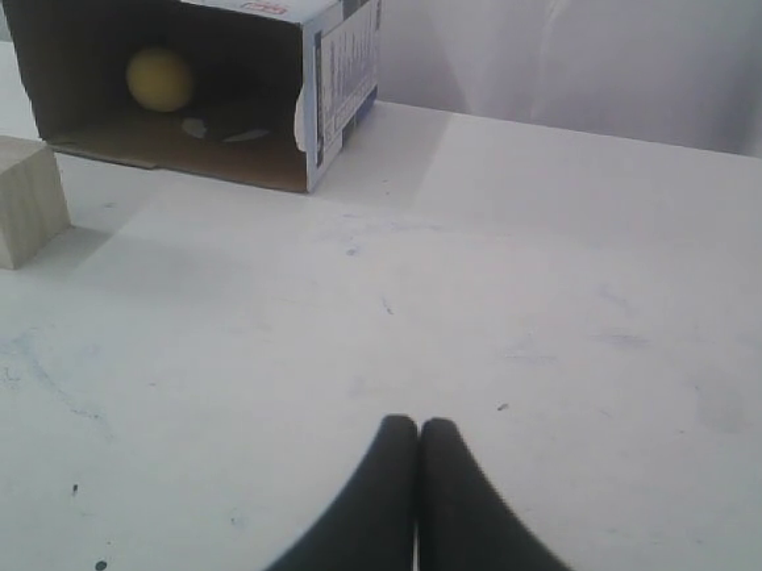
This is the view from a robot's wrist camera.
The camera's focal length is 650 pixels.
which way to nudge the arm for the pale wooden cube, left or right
left
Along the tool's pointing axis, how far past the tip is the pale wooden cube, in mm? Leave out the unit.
316
